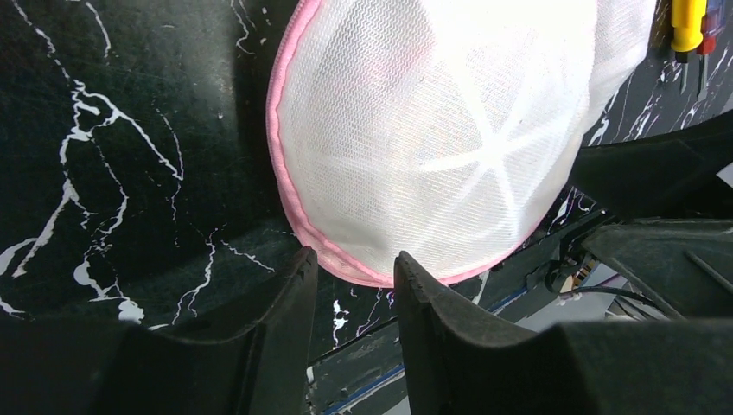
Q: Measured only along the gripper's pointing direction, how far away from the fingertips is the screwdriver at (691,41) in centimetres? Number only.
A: 20.5
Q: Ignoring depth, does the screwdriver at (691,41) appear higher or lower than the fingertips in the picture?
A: higher
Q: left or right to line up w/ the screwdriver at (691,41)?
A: right
